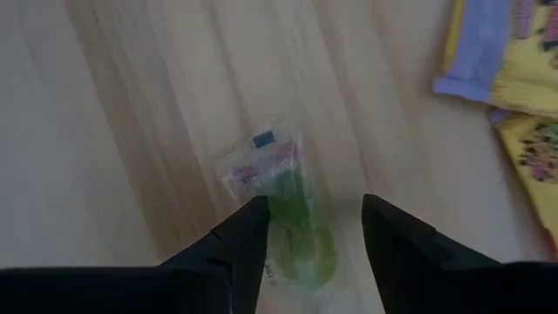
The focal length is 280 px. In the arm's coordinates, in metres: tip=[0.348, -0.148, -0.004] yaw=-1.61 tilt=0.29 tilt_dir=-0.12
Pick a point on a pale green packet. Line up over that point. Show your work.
Pale green packet: pixel (279, 201)
Going straight down, the gripper lands at: (308, 204)
Offset right in the image: about -0.012 m
Offset up in the image: about 0.002 m
Image right, in the arm's axes = (cos(yaw), sin(yaw)) = (cos(-1.61), sin(-1.61)) = (-0.039, -0.999)
Image up, in the arm's axes = (-sin(yaw), cos(yaw)) = (0.999, -0.039)
Move = offset right * image right + offset up * image up = -0.012 * (-0.039, -0.999) + 0.002 * (0.999, -0.039) = (0.002, 0.012) m
Target = tip + move = (0.348, -0.148) + (0.002, 0.012) = (0.350, -0.136) m
Distance to move = sqrt(0.002^2 + 0.012^2) = 0.012 m
Lined up before the move (within 0.02 m)? 0.012 < 0.02, so yes
